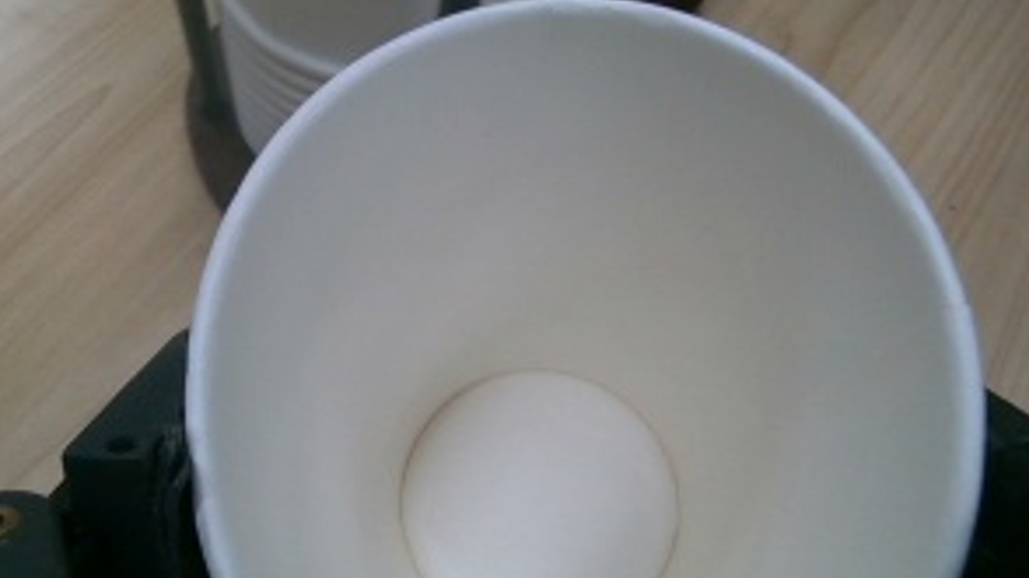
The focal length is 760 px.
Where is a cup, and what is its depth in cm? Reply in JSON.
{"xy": [586, 404], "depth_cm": 13.5}
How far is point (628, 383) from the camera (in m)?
0.127
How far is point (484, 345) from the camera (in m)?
0.127
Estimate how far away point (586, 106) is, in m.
0.085
